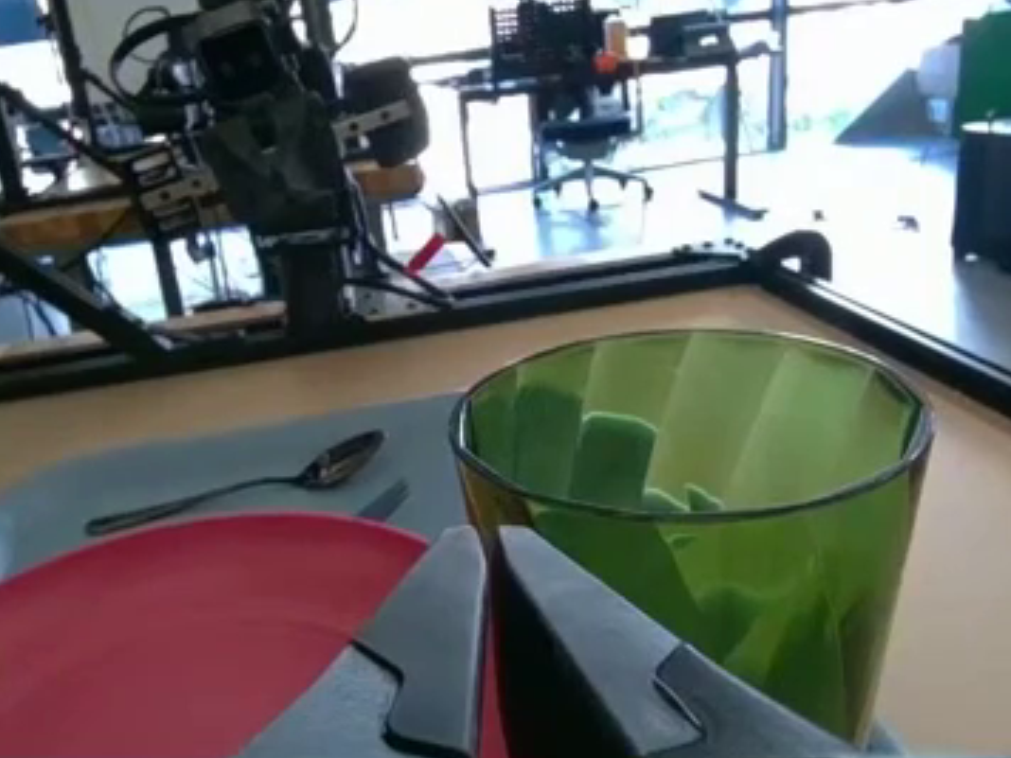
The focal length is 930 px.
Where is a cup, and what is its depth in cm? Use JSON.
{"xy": [708, 455], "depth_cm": 20.8}
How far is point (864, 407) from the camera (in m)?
0.180
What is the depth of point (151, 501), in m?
0.489
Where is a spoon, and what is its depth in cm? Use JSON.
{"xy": [347, 455], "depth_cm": 49.4}
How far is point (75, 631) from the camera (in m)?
0.367
